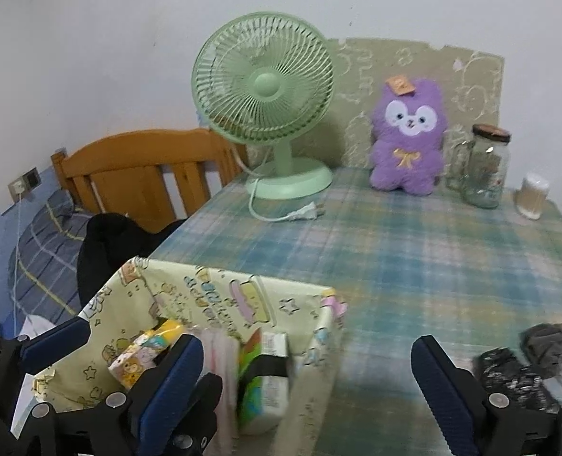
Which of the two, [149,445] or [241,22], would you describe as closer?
[149,445]

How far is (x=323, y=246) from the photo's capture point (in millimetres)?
394

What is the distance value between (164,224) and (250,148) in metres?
0.42

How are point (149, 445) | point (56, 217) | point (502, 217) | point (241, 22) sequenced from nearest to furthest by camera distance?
point (149, 445) → point (241, 22) → point (502, 217) → point (56, 217)

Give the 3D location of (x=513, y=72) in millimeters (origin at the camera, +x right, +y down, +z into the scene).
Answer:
(428, -317, 371)

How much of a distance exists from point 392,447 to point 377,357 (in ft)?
0.29

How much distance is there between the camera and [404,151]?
1.514 feet

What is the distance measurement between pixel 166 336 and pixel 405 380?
0.21m

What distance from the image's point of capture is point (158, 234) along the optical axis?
0.90 meters

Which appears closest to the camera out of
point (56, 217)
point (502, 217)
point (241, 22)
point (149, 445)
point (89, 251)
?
point (149, 445)

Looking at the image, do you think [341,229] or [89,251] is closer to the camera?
[341,229]

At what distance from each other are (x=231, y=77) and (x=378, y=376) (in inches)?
16.32

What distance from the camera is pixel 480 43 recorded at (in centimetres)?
37.4

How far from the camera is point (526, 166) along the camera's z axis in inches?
17.65

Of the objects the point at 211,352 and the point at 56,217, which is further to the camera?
the point at 56,217

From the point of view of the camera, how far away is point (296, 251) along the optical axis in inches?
15.44

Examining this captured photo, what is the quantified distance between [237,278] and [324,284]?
0.480ft

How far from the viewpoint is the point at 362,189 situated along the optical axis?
52.5 centimetres

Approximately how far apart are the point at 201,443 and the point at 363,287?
0.27 meters

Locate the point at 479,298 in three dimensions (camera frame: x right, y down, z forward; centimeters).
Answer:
(22.5, 7.6, 27.3)

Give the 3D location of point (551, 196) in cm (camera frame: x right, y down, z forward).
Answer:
(59.0, -9.2, 44.4)

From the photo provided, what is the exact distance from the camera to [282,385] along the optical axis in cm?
17.7

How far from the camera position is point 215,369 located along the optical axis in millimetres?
197
